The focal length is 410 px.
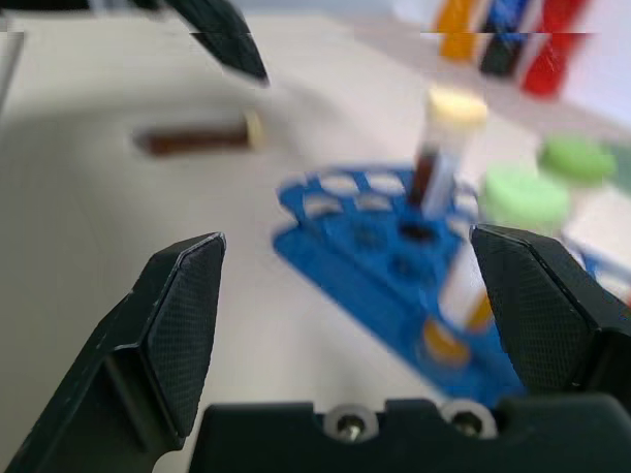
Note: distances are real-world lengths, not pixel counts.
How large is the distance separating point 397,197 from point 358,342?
3.98 inches

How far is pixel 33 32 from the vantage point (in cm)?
54.7

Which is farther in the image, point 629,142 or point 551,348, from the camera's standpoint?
point 629,142

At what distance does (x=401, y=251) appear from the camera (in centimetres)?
23.4

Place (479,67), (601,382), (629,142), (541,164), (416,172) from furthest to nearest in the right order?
(479,67)
(629,142)
(416,172)
(541,164)
(601,382)

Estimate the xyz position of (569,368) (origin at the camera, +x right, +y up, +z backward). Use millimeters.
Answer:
(41, -21, -66)

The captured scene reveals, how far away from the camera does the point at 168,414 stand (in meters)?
0.068

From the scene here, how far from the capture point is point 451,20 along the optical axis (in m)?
0.730

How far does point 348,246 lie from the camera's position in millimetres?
232

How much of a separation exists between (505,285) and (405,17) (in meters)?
0.952

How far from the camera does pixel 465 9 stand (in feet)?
2.329

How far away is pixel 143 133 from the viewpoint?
1.120 feet

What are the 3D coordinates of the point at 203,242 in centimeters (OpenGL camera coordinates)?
(-2.4, -0.1, -8.9)

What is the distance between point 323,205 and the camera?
27.0 cm

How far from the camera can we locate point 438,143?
0.237m

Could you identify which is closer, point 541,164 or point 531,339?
point 531,339

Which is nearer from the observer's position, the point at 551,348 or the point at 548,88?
the point at 551,348

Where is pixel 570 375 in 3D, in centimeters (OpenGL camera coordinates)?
(4.1, -2.2, -6.5)

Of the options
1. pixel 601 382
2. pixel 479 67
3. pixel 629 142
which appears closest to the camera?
pixel 601 382

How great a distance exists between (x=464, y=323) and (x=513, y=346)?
115 millimetres

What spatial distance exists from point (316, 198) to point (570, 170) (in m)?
0.142

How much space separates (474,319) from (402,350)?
0.169 ft
